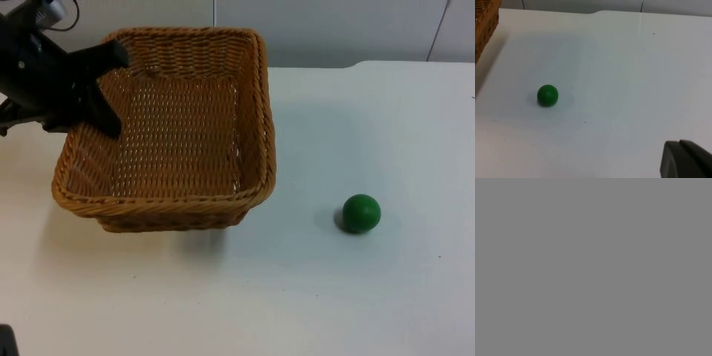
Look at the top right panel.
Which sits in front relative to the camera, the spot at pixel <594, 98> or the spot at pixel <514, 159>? spot at pixel <514, 159>
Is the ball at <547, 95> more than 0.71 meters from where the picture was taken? no
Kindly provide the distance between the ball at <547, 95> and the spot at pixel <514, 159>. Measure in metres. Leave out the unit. 0.133
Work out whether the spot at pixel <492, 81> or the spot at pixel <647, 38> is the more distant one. spot at pixel <647, 38>
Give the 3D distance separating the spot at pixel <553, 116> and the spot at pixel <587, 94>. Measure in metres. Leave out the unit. 0.093
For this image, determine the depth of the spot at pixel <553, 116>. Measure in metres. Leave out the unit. 0.461
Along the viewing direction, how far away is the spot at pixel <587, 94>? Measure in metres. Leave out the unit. 0.503
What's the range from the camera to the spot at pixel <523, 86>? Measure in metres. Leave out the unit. 0.514
